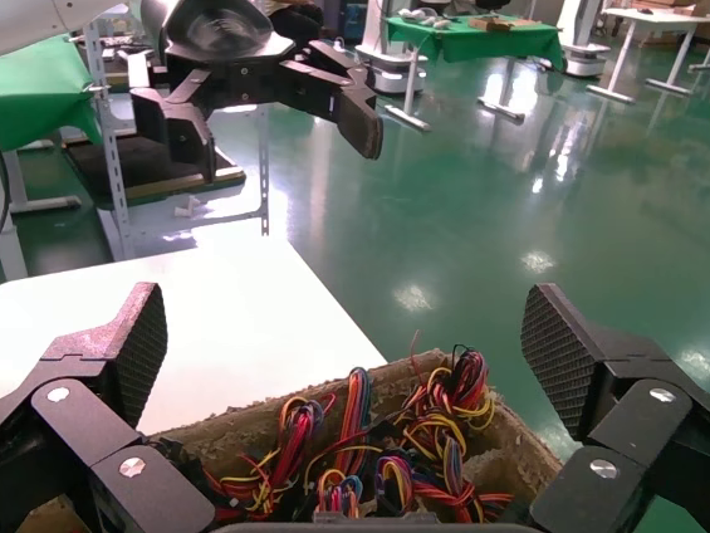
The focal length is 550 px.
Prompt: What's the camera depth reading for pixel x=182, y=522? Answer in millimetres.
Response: 69

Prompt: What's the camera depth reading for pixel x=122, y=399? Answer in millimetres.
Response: 109

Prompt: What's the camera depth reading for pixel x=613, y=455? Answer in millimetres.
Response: 83

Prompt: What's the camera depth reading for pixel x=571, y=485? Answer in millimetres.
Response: 77

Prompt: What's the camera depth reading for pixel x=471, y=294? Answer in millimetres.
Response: 1909

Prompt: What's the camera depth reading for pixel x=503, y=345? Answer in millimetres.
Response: 1703

